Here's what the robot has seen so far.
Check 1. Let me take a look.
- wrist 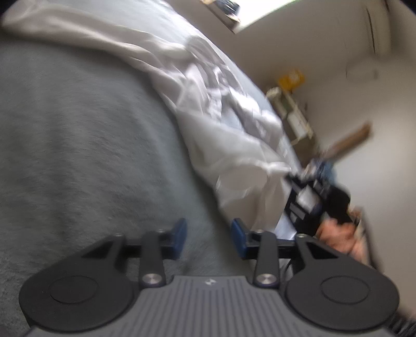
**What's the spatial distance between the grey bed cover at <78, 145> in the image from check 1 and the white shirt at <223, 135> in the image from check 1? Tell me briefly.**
14.3 cm or so.

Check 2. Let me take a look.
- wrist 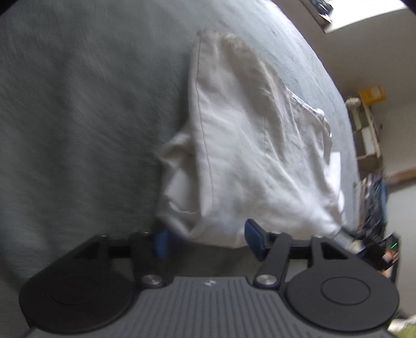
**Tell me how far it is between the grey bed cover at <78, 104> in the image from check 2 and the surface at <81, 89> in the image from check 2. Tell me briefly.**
Approximately 1.2 cm.

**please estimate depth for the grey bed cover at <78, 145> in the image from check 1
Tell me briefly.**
12.4 cm from the camera.

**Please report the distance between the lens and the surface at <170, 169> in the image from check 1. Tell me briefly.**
Depth: 19.7 cm.

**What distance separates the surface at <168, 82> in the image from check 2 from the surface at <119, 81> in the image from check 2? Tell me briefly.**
Around 4.8 cm, point to point.

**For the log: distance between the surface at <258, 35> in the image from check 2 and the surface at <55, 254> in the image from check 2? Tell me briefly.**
About 46.0 cm apart.

